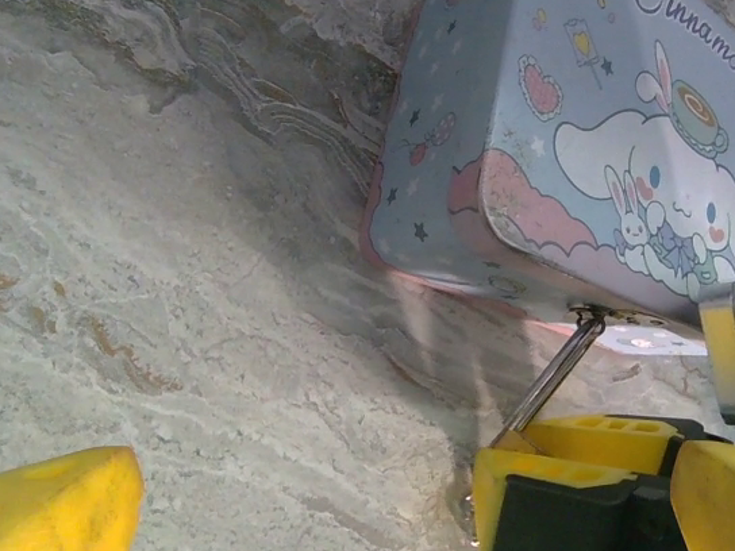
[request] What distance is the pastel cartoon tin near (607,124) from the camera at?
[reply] 16.4 cm, roughly.
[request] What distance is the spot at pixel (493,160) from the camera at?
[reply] 14.0 cm, roughly.
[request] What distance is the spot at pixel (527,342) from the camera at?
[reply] 24.0 cm, roughly.
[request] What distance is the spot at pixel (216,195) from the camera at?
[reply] 18.1 cm, roughly.
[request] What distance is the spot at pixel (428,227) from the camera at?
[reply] 15.9 cm, roughly.
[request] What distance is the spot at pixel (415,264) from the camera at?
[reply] 17.8 cm, roughly.
